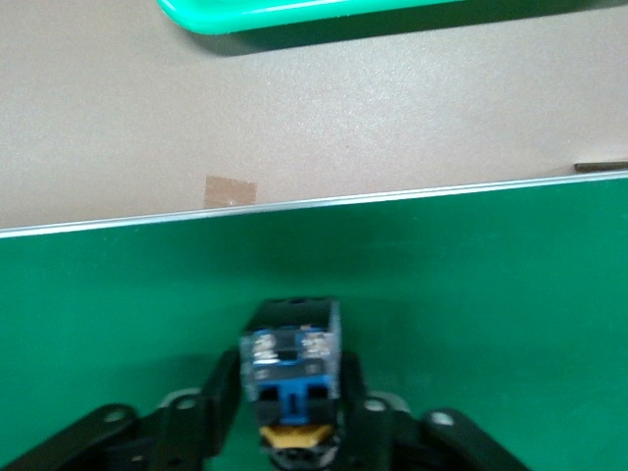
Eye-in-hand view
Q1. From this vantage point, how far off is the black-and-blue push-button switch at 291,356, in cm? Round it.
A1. 12 centimetres

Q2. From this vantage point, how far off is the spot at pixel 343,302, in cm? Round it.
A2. 15 centimetres

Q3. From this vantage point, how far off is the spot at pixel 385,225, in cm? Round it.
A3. 14 centimetres

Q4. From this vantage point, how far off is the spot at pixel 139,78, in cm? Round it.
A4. 21 centimetres

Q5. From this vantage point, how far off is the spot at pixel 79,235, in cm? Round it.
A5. 15 centimetres

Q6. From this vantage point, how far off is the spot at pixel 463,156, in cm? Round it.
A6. 20 centimetres

